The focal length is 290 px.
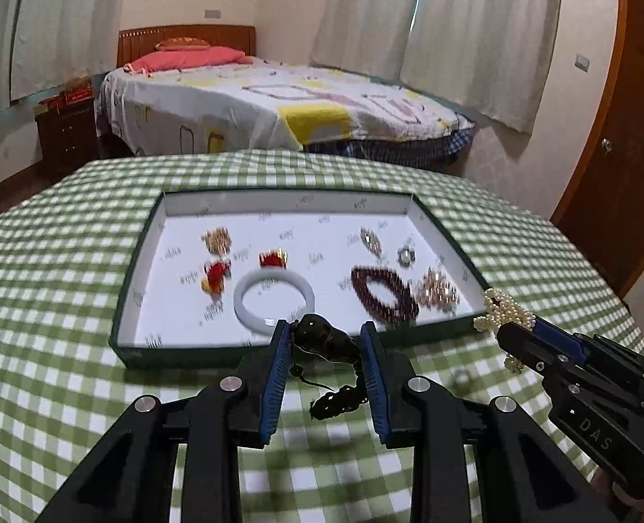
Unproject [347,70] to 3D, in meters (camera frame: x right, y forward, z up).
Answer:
(0.175, 1.729, 1.361)

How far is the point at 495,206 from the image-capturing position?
20.84 inches

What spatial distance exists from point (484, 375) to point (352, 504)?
0.16 m

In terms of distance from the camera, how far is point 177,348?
0.523 ft

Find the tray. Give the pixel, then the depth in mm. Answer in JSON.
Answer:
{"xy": [186, 320], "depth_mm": 214}

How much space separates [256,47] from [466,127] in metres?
2.18

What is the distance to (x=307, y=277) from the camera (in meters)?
0.28

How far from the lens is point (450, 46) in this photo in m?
1.21

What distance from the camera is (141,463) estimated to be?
0.145 feet

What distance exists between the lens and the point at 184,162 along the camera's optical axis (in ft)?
1.38

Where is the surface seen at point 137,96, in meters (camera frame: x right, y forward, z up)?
(-0.861, 0.972, 0.762)

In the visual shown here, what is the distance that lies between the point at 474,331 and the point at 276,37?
9.341ft

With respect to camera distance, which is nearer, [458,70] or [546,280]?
[546,280]

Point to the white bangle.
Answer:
[274,295]

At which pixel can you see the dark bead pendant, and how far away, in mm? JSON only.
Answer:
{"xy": [324, 335], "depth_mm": 118}

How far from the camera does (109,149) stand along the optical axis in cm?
157.2

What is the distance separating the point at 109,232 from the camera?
0.912ft

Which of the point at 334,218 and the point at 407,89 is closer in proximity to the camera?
the point at 334,218

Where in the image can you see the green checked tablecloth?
(46, 332)

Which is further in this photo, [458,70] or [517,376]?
[458,70]

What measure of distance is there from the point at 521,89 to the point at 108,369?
1862 mm
